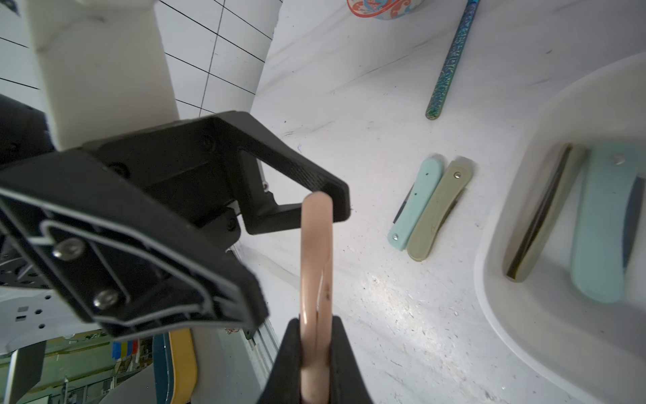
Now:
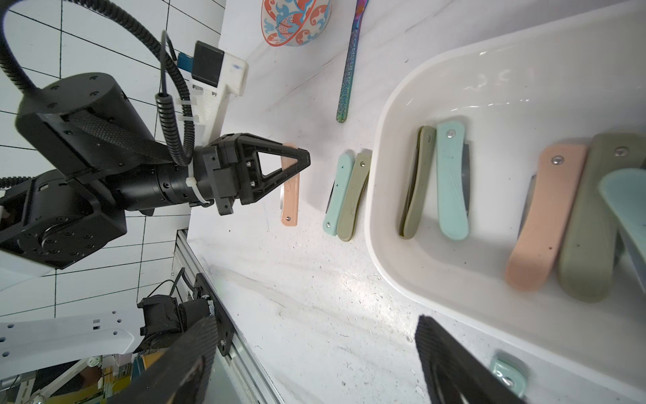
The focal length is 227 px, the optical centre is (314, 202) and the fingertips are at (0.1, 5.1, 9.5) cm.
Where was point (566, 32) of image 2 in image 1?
out of view
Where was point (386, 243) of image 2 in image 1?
[493, 285]
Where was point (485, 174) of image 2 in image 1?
out of view
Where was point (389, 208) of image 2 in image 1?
[502, 242]
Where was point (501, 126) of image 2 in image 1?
out of view
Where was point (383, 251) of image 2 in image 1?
[493, 297]
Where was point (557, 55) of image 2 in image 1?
out of view
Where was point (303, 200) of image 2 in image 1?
[364, 201]
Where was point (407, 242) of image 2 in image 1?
[514, 286]
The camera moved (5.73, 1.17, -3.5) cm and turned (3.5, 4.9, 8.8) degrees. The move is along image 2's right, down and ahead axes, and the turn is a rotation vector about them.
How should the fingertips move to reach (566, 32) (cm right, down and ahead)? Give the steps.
Match in image 1: out of view, so can't triangulate
Estimated depth ≈ 11.9 cm
Right of the camera ≈ 13.3 cm
Down from the camera ≈ -8.3 cm
From the fingertips = (right, down, depth) − fingertips = (13.3, -8.3, 11.9) − (0.1, 5.1, 9.5) = (13.2, -13.4, 2.4) cm
Between the fingers? no
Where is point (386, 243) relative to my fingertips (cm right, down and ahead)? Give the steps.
Match in image 1: (493, 285)
Lens distortion: small
Corrected for the turn = (493, 285) rotated by (-3.5, -4.9, -8.8) degrees = (477, 269)
Parallax in x = 477 − 386 = 91 px
Pixels from centre = 477 − 314 = 163 px
Depth = (focal length × move right − pixels from centre × move ahead) ÷ parallax = (227 × 5.73 − 163 × (-3.5)) ÷ 91 = (1300.71 − (-570.5)) ÷ 91 = 1871.21 ÷ 91 = 20.6 cm
Right of the camera ≈ 6.4 cm
Down from the camera ≈ 3.5 cm
From the fingertips = (right, down, depth) − fingertips = (6.4, 3.5, 20.6) − (0.1, 5.1, 9.5) = (6.3, -1.6, 11.1) cm
Between the fingers? no
